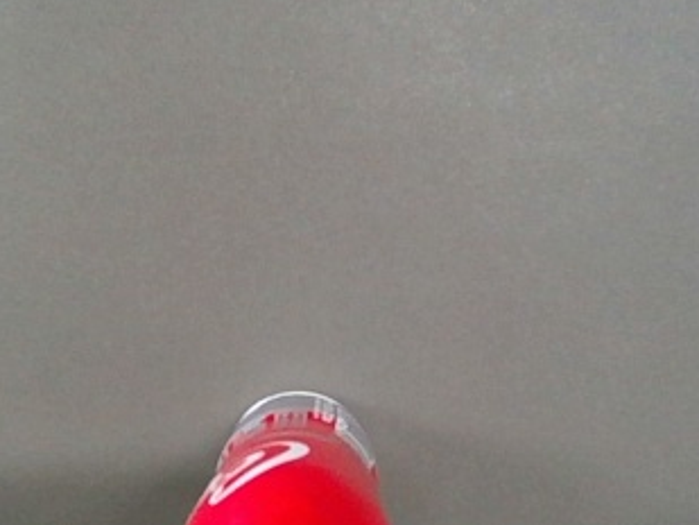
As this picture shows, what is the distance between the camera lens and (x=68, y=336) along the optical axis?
0.301m

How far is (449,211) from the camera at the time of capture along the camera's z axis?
1.008 ft

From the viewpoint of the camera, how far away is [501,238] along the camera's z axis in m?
0.308

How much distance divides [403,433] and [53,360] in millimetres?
126

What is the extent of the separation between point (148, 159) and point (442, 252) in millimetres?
107

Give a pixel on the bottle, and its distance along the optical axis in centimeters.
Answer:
[283,521], 17.2 centimeters

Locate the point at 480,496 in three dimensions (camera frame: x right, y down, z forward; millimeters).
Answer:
(46, 83, 308)

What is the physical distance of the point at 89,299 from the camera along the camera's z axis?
30.1cm

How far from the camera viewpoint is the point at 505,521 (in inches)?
12.13

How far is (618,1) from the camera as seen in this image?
31.0 cm

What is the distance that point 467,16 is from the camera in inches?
12.11

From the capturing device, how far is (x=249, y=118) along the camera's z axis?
0.304m

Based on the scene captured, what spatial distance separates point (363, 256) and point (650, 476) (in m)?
0.129

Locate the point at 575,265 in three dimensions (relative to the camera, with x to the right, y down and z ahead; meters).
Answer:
(0.079, 0.002, 0.310)
